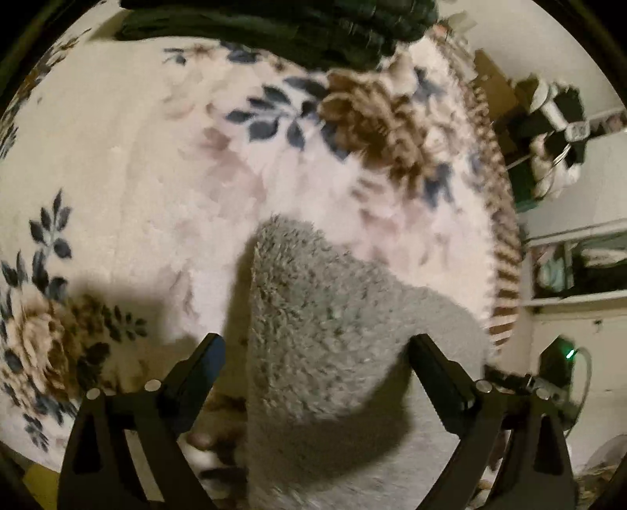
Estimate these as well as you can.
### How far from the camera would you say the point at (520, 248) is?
~37.6 centimeters.

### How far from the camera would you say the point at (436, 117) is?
~26.0 centimeters.

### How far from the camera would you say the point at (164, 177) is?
~12.5 centimeters.

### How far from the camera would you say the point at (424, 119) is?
~24.3 centimeters.

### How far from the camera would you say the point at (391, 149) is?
~20.6 centimeters.

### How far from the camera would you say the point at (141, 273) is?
~11.9 centimeters.

